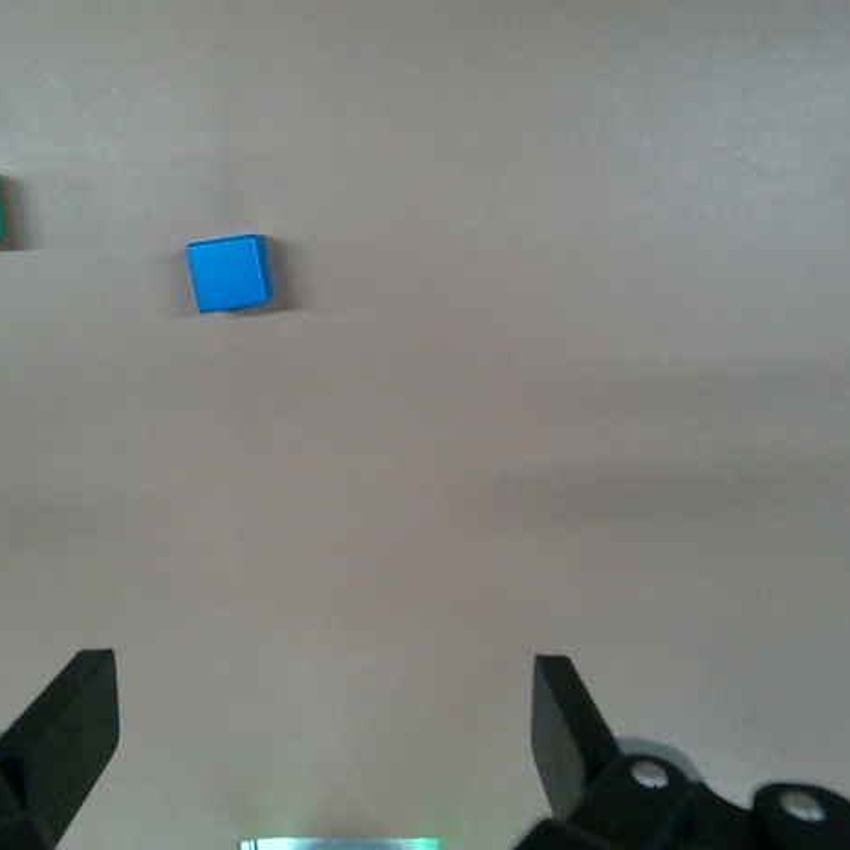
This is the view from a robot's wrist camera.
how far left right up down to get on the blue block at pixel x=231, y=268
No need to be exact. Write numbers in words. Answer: ninety millimetres to the left and one hundred twenty-two millimetres up
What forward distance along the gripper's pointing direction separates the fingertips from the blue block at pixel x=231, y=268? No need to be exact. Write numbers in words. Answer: three hundred fifty-three millimetres
